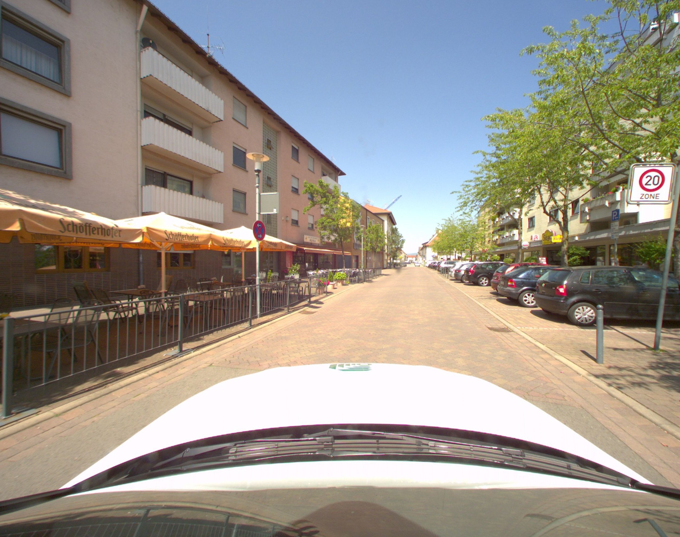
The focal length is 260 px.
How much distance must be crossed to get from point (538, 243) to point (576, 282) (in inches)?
838

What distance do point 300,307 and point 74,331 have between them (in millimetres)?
5806

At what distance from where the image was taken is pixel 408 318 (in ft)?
23.8

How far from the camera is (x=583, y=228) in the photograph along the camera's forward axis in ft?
67.1

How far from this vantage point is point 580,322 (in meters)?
6.38

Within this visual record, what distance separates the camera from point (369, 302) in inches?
404

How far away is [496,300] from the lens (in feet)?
34.3

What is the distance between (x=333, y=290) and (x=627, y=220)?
1785 cm

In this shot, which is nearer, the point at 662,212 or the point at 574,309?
the point at 574,309

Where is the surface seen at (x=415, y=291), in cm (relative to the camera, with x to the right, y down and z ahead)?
(393, 116, 1354)

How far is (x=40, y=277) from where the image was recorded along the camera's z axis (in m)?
8.73

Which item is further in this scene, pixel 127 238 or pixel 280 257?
pixel 280 257

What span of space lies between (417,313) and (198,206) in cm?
1167

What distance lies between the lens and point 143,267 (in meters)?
11.6

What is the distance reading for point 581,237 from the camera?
17346 millimetres

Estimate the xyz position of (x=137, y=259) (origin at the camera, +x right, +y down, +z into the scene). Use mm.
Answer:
(-8544, -399, 11368)

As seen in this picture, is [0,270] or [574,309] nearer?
[574,309]

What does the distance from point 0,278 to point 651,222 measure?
25.1 m

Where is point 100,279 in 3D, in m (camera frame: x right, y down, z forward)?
(-9.07, 0.40, 10.22)

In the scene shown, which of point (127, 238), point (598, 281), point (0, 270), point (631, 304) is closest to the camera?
point (127, 238)

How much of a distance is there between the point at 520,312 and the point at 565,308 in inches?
58.4

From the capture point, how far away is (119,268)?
10773mm

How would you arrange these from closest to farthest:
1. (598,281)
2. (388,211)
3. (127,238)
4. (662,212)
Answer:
(127,238), (598,281), (662,212), (388,211)
